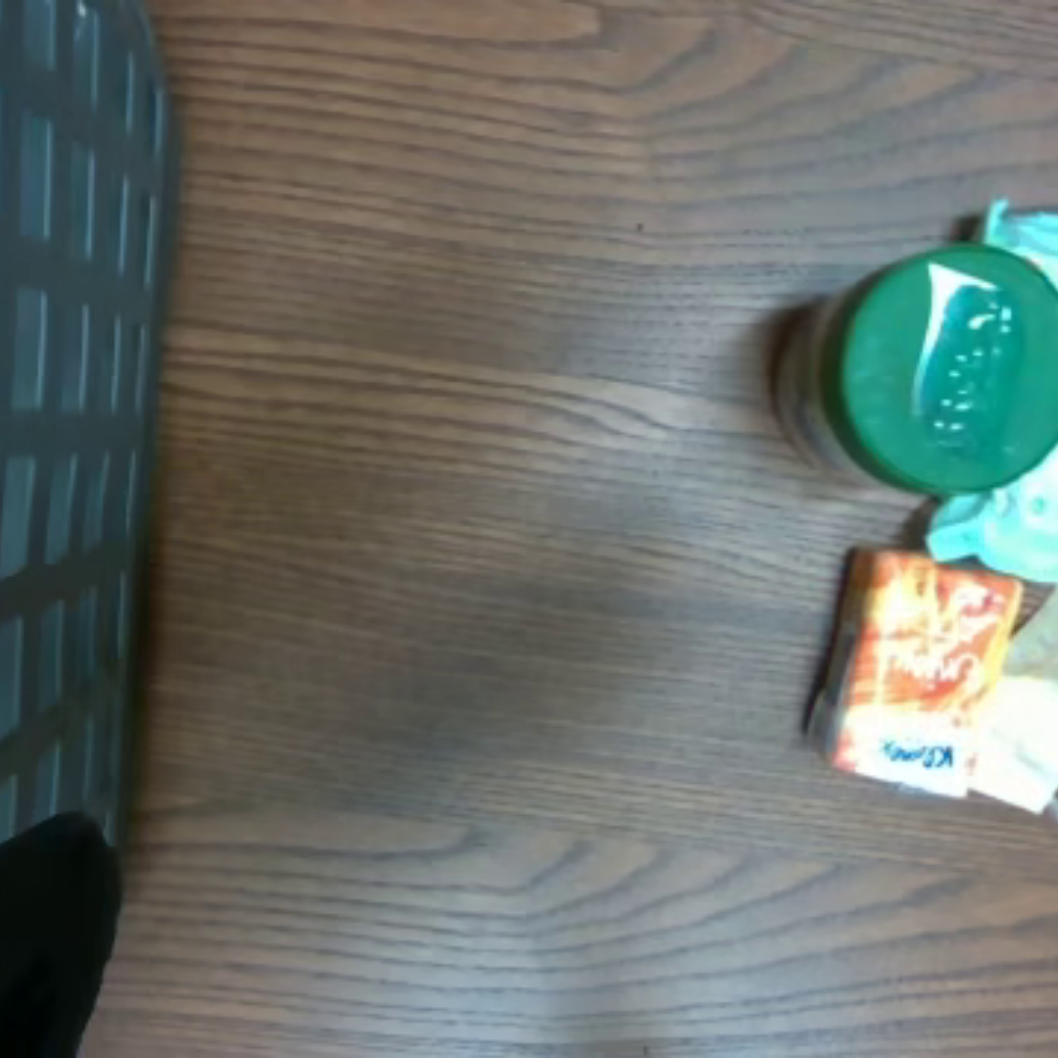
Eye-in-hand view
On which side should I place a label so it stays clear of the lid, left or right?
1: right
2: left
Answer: 2
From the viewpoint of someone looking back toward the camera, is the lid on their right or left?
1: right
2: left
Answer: 2
